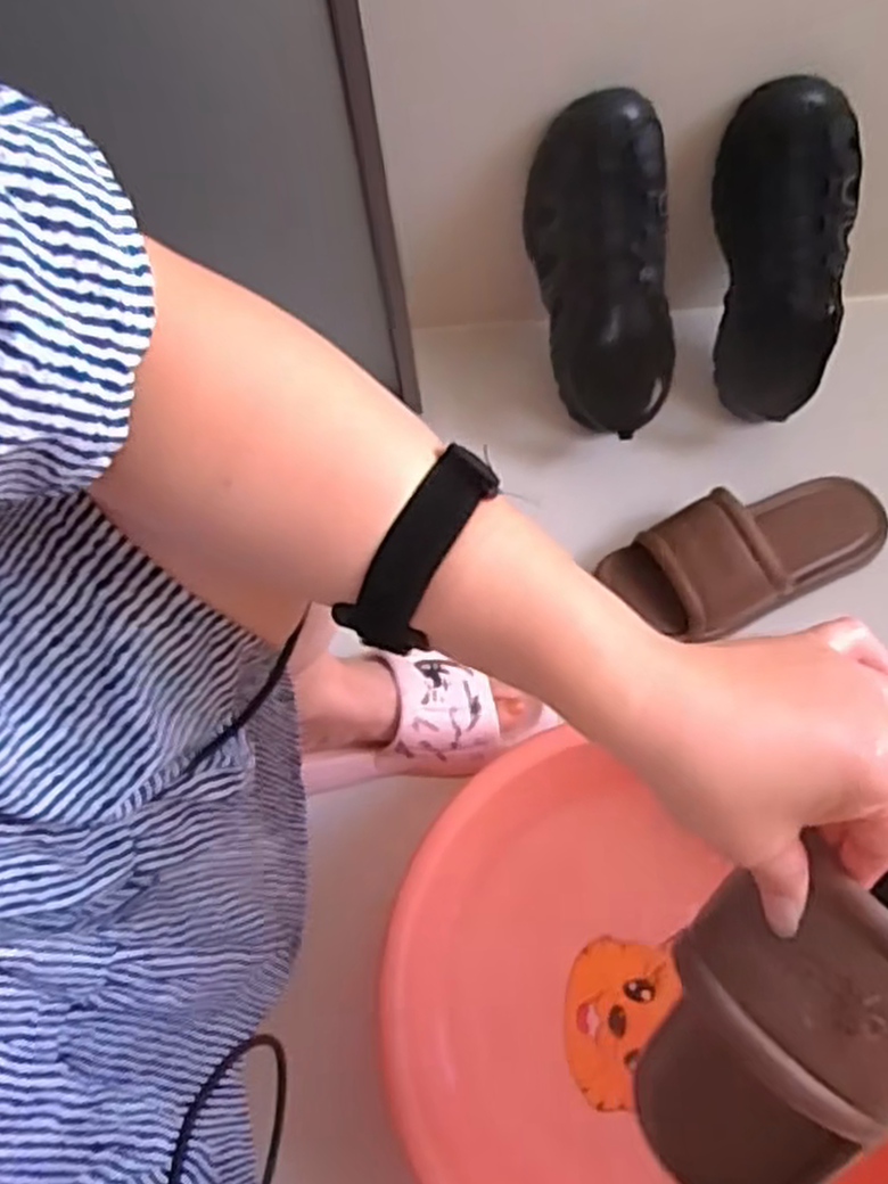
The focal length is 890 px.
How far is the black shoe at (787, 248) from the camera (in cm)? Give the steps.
Edges: (785, 77), (785, 420)
True span across the view ≈ 29.8 cm
Span in pixels = 420 − 77 = 343 px
Distance from the camera = focal length × true span ÷ span in pixels = 890 × 29.8 ÷ 343 = 77.3 cm
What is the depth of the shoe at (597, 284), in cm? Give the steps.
Edges: (590, 93), (608, 434)
True span across the view ≈ 29.5 cm
Span in pixels = √((608 − 590)² + (434 − 93)²) = 341 px
Distance from the camera = focal length × true span ÷ span in pixels = 890 × 29.5 ÷ 341 = 77.0 cm
